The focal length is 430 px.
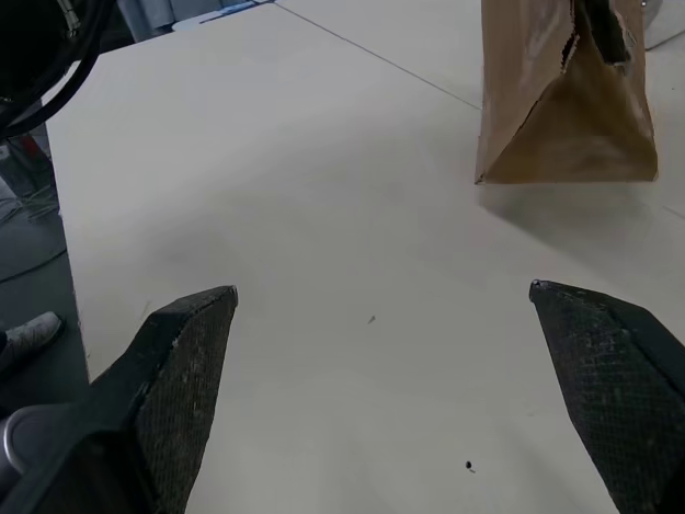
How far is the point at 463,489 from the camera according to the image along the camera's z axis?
0.170 m

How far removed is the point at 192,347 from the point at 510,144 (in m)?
0.226

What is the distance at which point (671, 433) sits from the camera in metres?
0.060

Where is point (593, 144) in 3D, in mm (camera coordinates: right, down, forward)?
(142, -64, 244)

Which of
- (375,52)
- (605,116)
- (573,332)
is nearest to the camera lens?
(573,332)

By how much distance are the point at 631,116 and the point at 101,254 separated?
0.356m

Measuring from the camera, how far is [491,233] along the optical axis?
0.935 ft

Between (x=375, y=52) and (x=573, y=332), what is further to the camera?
(x=375, y=52)

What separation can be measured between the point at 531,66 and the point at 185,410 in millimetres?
239

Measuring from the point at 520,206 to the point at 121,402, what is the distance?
0.290 metres

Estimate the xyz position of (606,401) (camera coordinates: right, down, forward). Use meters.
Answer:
(0.045, 0.025, 0.073)

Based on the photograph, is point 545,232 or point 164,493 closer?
point 164,493

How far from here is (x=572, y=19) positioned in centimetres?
19.8

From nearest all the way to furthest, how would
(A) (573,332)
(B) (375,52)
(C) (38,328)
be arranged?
(A) (573,332) < (B) (375,52) < (C) (38,328)

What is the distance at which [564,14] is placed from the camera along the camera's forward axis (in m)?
0.202

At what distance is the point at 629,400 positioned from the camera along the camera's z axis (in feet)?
0.222

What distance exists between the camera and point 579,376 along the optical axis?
82 millimetres

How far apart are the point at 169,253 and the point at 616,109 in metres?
0.293

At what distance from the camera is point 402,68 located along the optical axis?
46.8 centimetres

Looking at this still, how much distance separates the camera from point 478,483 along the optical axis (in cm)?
16.9

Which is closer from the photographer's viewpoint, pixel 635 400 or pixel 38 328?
pixel 635 400

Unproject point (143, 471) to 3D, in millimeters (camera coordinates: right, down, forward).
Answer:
(-28, 30, 59)

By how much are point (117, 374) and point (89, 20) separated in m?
0.190
